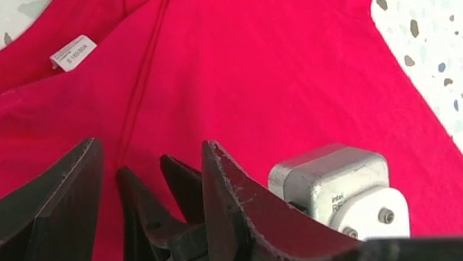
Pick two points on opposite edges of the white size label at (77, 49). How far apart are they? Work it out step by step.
Physical size ≈ 2.6 cm
Edges: (57, 66), (90, 40)
Size in pixels = √((90 - 57)² + (66 - 40)²) = 42 px
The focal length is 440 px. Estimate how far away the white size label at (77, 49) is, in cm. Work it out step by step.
Distance = focal length × physical size / size in pixels = 440 × 2.6 / 42 = 27.2 cm
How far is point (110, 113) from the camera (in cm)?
30.4
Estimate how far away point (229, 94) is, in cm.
36.0
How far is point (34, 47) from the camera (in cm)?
28.1
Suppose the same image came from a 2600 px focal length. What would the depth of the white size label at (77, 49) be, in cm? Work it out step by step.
Distance = focal length × physical size / size in pixels = 2600 × 2.6 / 42 = 161.0 cm
